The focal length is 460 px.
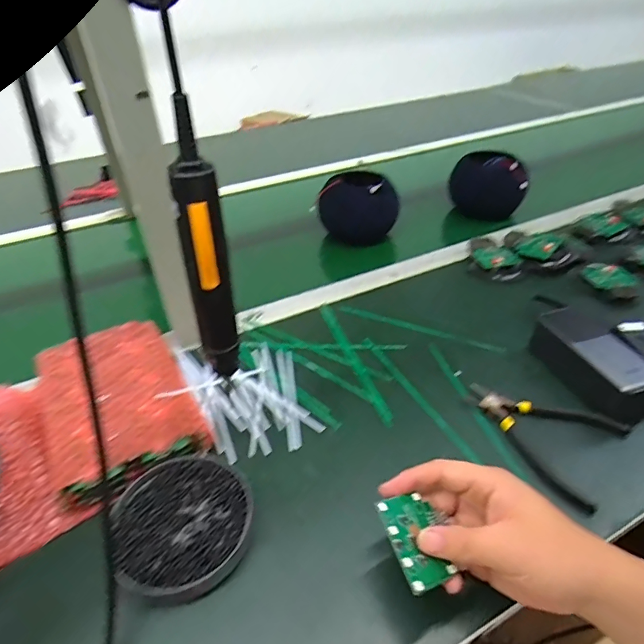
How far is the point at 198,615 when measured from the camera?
13.03 inches

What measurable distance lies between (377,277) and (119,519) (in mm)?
447

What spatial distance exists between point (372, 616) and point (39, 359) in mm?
426

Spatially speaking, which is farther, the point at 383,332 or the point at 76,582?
the point at 383,332

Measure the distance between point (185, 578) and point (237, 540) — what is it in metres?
0.045

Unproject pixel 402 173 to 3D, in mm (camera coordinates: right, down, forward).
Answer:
(189, -350, 1073)

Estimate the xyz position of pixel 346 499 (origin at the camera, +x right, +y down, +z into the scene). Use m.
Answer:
(0.022, 0.160, 0.410)

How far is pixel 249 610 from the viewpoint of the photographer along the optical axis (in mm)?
335

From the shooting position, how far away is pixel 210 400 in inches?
19.35

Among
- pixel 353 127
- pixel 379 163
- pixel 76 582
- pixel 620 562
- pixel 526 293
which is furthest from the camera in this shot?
pixel 353 127

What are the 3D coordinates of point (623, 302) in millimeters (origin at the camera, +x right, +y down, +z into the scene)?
(390, -26, 588)

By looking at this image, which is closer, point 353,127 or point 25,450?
point 25,450

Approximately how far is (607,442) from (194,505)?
389 mm

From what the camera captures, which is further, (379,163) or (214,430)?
(379,163)

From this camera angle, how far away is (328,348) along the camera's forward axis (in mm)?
557

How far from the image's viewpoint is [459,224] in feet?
2.818

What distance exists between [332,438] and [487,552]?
186 mm

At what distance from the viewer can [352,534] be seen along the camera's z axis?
388 millimetres

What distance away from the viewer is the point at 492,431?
17.78 inches

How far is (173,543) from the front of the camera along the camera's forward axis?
1.185ft

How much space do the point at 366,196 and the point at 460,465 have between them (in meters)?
0.506

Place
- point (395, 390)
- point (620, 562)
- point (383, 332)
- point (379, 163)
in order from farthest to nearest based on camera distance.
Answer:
point (379, 163)
point (383, 332)
point (395, 390)
point (620, 562)

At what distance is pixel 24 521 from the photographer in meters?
0.388
